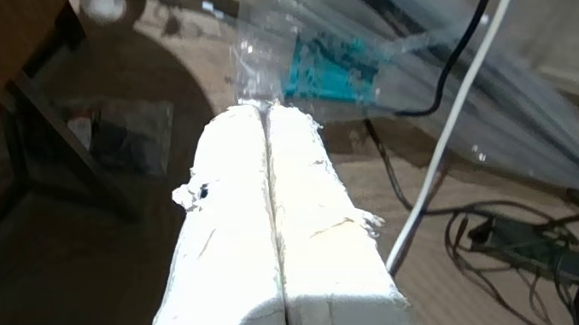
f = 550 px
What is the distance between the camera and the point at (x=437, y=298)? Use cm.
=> It's about 69.8 cm away.
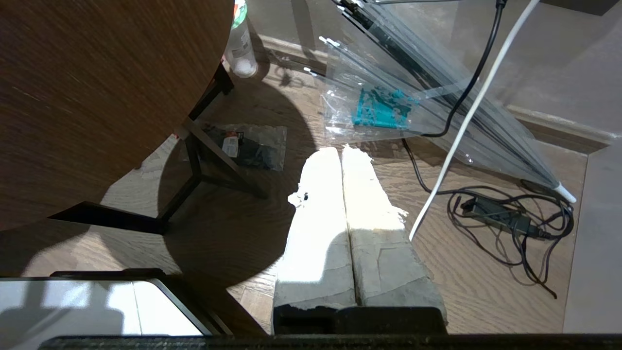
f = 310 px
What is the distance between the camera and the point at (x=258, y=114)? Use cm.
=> It's about 73.1 cm away.
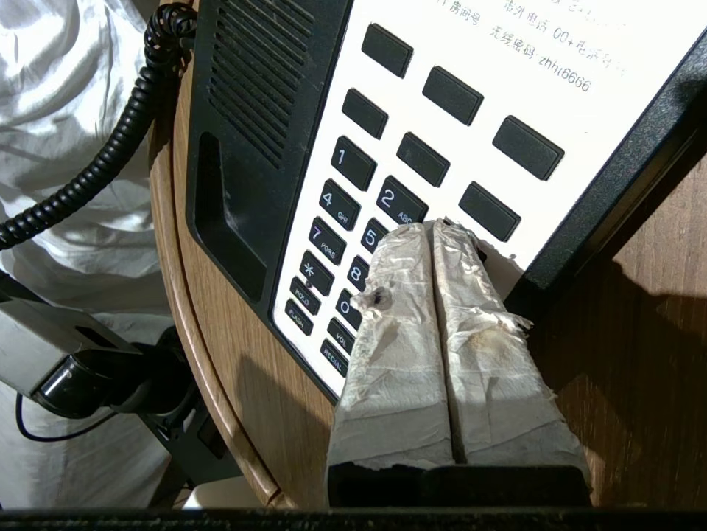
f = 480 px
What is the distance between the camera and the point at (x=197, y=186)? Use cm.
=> It's about 21.2 cm away.
